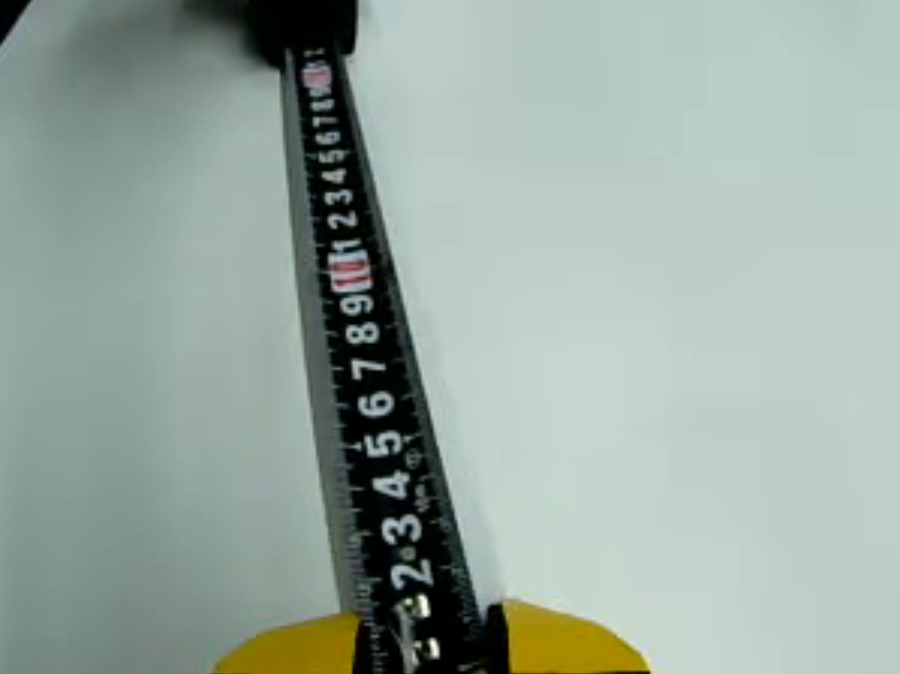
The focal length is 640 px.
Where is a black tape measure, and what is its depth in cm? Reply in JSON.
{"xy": [395, 525], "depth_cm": 13.0}
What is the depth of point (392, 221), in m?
0.194
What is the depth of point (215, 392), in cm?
16.2
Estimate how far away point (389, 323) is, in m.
0.164
